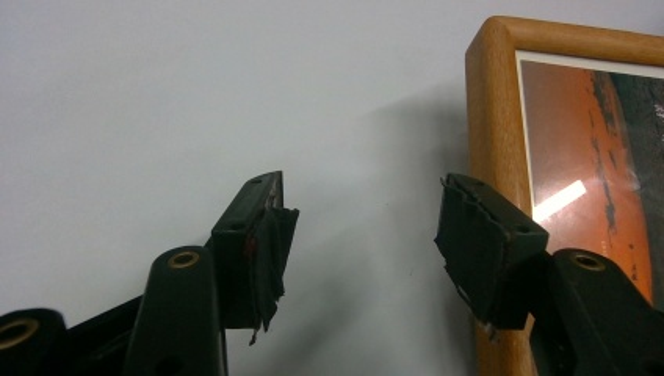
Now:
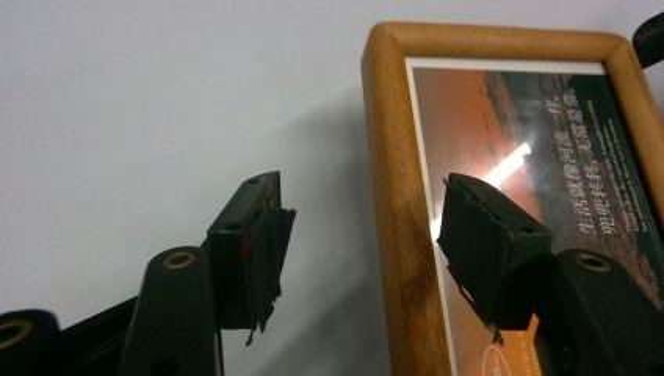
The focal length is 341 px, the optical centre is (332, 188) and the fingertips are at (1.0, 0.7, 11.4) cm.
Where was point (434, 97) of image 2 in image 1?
[540, 90]
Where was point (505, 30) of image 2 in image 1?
[618, 33]
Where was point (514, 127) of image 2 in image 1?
[620, 127]
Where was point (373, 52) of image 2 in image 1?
[486, 41]
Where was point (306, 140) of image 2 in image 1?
[387, 129]
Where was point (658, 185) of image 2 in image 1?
out of view
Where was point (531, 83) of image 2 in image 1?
[640, 87]
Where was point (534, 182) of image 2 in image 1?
[639, 181]
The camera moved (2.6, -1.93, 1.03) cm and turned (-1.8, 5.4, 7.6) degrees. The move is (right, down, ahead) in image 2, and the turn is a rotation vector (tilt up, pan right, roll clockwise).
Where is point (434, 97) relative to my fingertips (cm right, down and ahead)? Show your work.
In image 1: (540, 90)
Lens distortion: small
Corrected for the turn = (540, 90) rotated by (1.8, -5.4, -7.6) degrees = (486, 60)
Shift in x = 486 - 434 = 52 px
Pixels from centre = 486 - 332 = 154 px
Depth = (focal length * move right - pixels from centre * move ahead) / shift = (341 * 2.6 - 154 * 1.03) / 52 = (886.6 - 158.62) / 52 = 727.98 / 52 = 14.0 cm
Right of the camera = (x - centre x) * depth / focal length = (434 - 332) * 14.0 / 341 = 4.2 cm
Down from the camera = (y - centre y) * depth / focal length = (97 - 188) * 14.0 / 341 = -3.7 cm
From the fingertips = (right, down, depth) - fingertips = (4.2, -3.7, 14.0) - (1.0, 0.7, 11.4) = (3.2, -4.4, 2.6) cm
Between the fingers? no
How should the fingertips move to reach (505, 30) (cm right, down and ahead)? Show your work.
In image 1: (618, 33)
Lens distortion: small
Corrected for the turn = (618, 33) rotated by (1.8, -5.4, -7.6) degrees = (549, -2)
Shift in x = 549 - 505 = 44 px
Pixels from centre = 549 - 332 = 217 px
Depth = (focal length * move right - pixels from centre * move ahead) / shift = (341 * 2.6 - 217 * 1.03) / 44 = (886.6 - 223.51) / 44 = 663.09 / 44 = 15.1 cm
Right of the camera = (x - centre x) * depth / focal length = (505 - 332) * 15.1 / 341 = 7.7 cm
Down from the camera = (y - centre y) * depth / focal length = (30 - 188) * 15.1 / 341 = -7.0 cm
From the fingertips = (right, down, depth) - fingertips = (7.7, -7.0, 15.1) - (1.0, 0.7, 11.4) = (6.7, -7.7, 3.7) cm
Between the fingers? no
